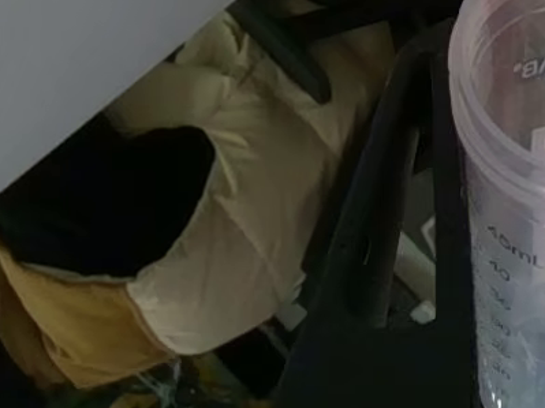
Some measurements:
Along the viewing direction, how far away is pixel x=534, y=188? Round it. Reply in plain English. About 10 centimeters.
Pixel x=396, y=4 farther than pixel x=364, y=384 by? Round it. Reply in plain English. Depth difference is 98 centimeters.
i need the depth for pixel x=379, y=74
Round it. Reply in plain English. I'd estimate 107 centimeters.
